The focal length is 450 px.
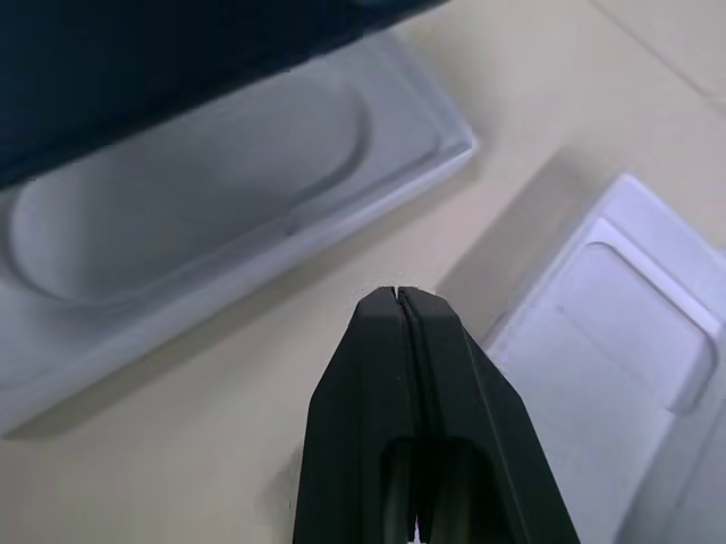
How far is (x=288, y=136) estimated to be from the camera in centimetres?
16.1

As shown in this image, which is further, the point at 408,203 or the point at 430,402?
the point at 408,203

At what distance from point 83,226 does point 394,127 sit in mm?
112

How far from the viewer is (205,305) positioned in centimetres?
13.5

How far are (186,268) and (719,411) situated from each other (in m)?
0.186

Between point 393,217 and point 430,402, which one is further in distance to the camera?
point 393,217

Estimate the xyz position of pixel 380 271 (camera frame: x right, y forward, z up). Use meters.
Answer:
(0.008, 0.152, 0.000)

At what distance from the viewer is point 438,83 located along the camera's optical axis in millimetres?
183

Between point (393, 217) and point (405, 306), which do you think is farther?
point (393, 217)

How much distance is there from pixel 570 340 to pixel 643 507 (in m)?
0.054

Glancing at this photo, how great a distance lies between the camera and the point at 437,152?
172 mm

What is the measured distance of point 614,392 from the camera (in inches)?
5.93

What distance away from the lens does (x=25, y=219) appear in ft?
0.437

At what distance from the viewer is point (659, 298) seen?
0.167 m

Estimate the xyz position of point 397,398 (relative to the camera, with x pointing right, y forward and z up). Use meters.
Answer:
(0.006, 0.061, -0.017)

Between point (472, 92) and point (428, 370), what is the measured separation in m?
0.153

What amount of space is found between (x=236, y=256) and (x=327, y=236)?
30 millimetres

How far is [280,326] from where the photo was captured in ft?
0.454

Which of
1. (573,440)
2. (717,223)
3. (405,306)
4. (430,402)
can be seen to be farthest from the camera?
(717,223)

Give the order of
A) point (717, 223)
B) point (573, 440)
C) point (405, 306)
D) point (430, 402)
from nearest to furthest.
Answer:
point (430, 402) < point (405, 306) < point (573, 440) < point (717, 223)

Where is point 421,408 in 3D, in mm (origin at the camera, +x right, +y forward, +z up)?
(9, 62, -19)

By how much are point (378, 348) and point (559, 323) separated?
0.111 m

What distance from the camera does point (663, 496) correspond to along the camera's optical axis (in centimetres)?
14.0
